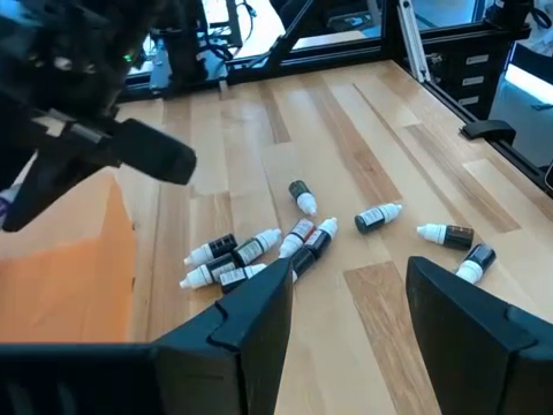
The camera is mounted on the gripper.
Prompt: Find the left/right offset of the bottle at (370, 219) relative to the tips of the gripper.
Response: 3.8 centimetres right.

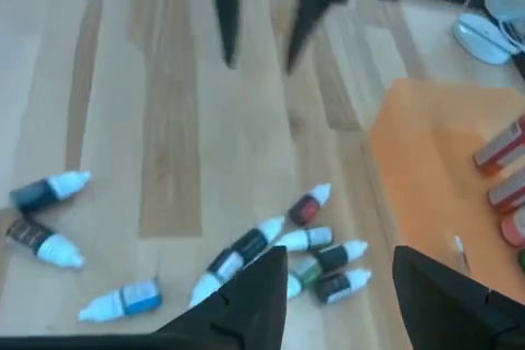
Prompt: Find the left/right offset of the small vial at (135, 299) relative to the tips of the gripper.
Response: 12.1 centimetres left.

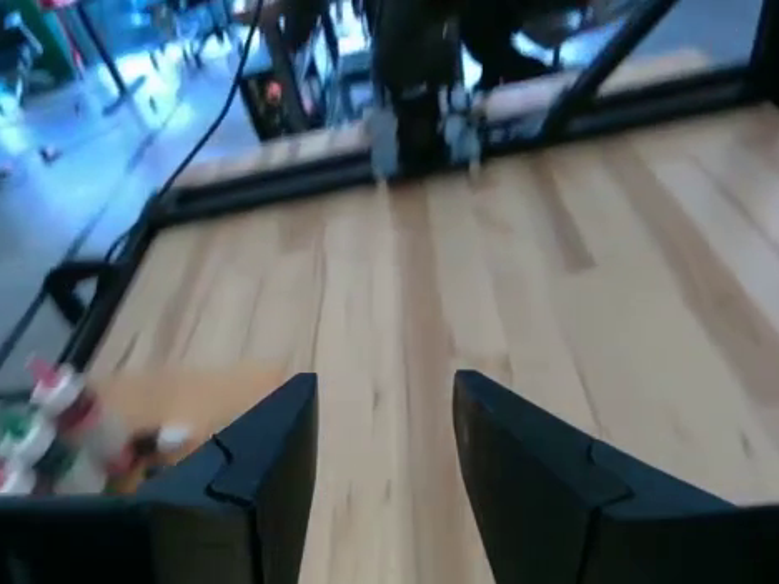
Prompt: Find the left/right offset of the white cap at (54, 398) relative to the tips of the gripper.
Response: 20.8 centimetres left.

